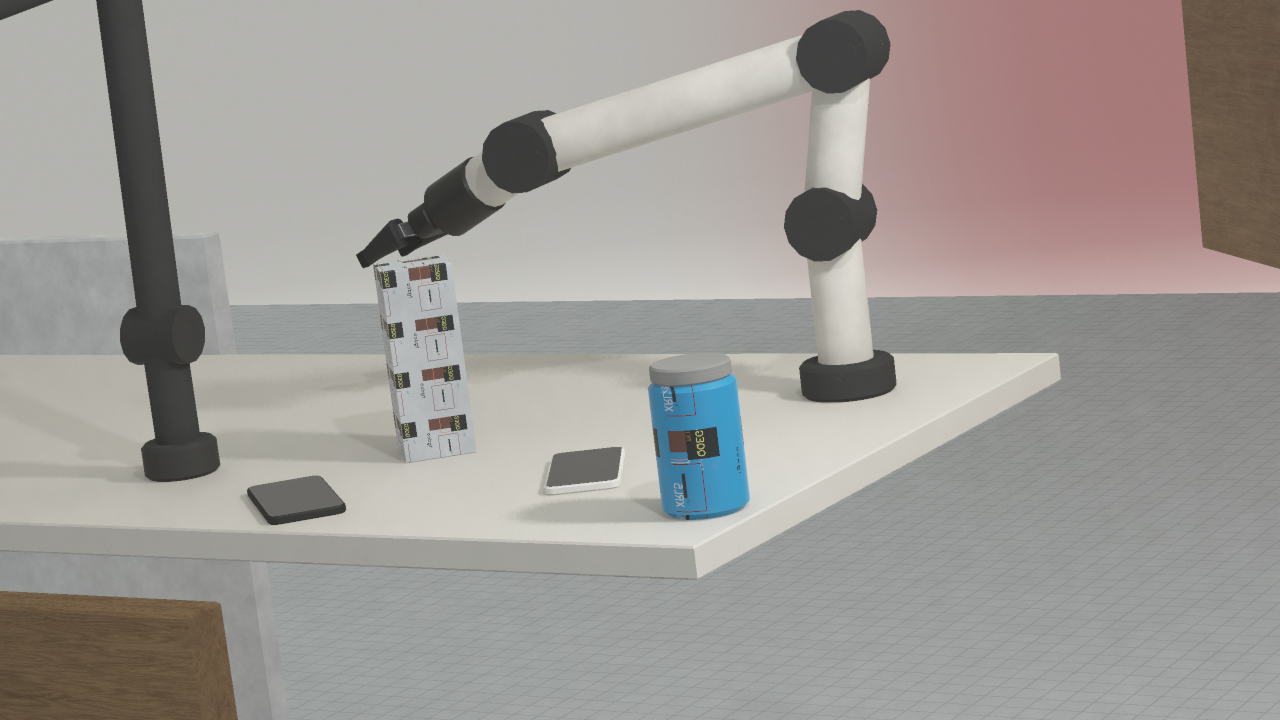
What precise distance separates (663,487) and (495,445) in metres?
0.43

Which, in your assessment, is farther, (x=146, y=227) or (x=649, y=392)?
(x=146, y=227)

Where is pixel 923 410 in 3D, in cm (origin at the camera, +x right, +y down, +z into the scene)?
(27.6, 4.9, 313.7)

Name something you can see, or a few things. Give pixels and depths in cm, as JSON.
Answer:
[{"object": "phone", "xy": [585, 471], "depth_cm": 301.1}, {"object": "jar", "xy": [698, 436], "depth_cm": 278.6}]

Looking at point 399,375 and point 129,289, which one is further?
point 129,289

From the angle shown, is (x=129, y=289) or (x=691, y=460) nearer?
(x=691, y=460)

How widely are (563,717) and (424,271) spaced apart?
1.79 m

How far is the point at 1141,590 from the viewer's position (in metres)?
5.13

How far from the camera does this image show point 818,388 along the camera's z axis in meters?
3.22

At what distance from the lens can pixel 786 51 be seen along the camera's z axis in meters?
3.17

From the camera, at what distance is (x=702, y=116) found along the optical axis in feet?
10.51

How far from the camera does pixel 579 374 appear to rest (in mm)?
3527

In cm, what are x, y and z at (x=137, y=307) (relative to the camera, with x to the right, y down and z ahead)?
(-50.2, -5.2, 321.7)

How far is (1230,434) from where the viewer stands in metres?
6.11

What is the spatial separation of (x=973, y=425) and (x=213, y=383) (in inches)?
39.43

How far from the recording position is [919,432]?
3068 mm

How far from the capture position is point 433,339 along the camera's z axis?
3.16 meters

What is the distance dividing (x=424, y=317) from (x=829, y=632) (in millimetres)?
2066
